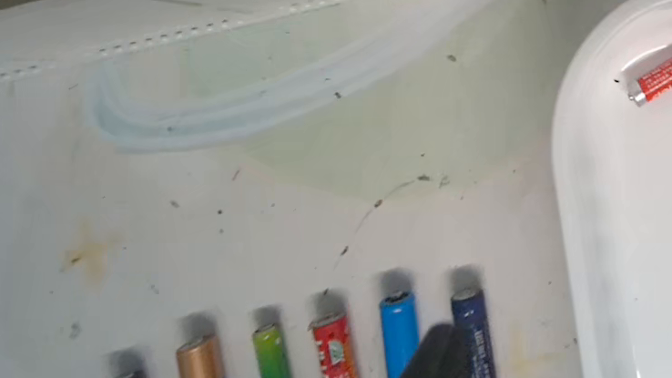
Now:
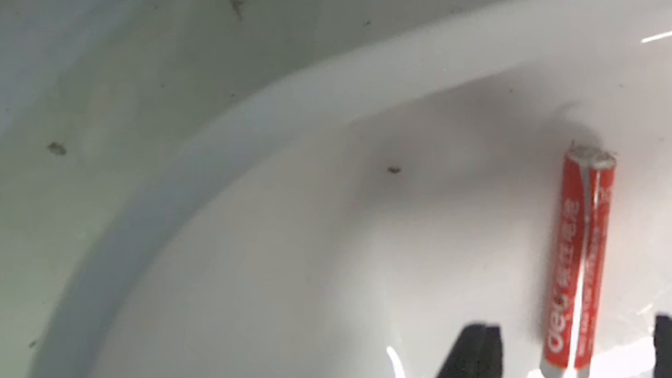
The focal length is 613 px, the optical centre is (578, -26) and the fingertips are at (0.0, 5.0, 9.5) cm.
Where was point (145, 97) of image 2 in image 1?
[496, 38]
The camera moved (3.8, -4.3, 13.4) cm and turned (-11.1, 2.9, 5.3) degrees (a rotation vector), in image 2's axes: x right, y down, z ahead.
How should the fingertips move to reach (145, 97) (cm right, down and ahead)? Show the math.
In image 1: (496, 38)
Lens distortion: small
With the camera's turn undone = (496, 38) rotated by (11.1, -2.9, -5.3) degrees = (465, -72)
Shift in x = 465 - 145 = 320 px
Pixels from centre = 465 - 578 = -113 px
Depth = (focal length * move right - pixels from centre * move ahead) / shift = (613 * 3.8 - (-113) * 13.4) / 320 = (2329.4 - (-1514.2)) / 320 = 3843.6 / 320 = 12.0 cm
Right of the camera ~ -8.5 cm
Down from the camera ~ 2.2 cm
Offset = (right, down, depth) - fingertips = (-8.5, 2.2, 12.0) - (0.0, 5.0, 9.5) = (-8.5, -2.8, 2.5) cm
Would closing now pinch that exact spot? no
